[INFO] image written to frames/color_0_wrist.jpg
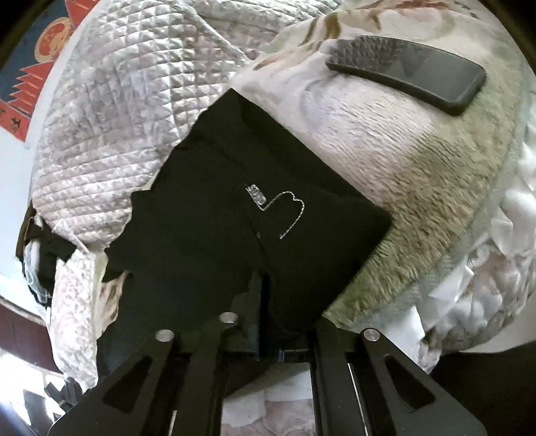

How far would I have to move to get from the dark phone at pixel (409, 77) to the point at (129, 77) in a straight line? Approx. 51.2 centimetres.
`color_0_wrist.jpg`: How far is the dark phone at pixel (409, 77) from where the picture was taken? Approx. 9.5 centimetres.
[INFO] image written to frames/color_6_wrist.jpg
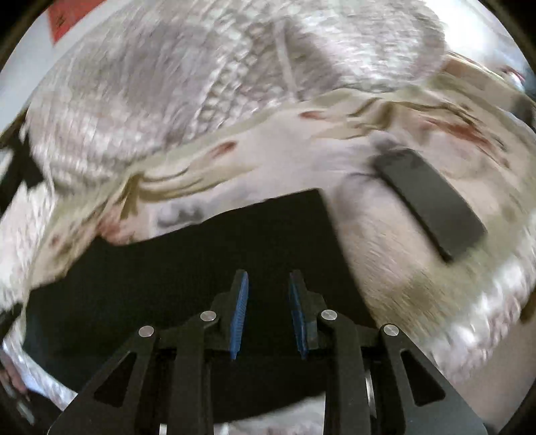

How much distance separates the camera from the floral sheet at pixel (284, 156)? Approx. 28.7 centimetres.
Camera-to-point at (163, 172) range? Approx. 36.4 centimetres.
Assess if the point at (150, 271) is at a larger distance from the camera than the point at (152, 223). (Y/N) N.
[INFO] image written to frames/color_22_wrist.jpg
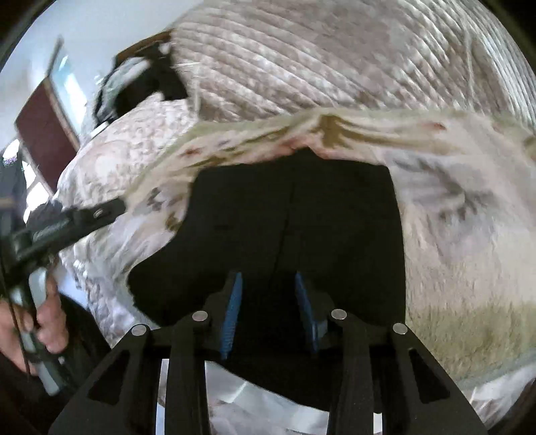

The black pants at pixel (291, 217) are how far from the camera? Approx. 15.6 centimetres.
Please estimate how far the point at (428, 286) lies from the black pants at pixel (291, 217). Approx. 11.5 centimetres.
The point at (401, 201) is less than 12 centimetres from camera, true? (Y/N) N.
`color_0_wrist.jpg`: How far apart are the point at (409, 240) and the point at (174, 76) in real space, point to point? Approx. 51.6 centimetres.
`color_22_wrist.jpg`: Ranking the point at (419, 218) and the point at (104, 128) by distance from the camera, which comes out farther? The point at (104, 128).
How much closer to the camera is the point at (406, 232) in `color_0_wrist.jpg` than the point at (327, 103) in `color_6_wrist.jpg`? 28.2 centimetres.
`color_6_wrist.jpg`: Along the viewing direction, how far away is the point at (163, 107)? Approx. 38.5 centimetres.
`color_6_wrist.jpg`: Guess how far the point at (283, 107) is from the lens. Approx. 37.9 centimetres.
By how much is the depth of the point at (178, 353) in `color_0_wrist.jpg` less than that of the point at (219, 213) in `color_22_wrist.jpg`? 12.4 centimetres.
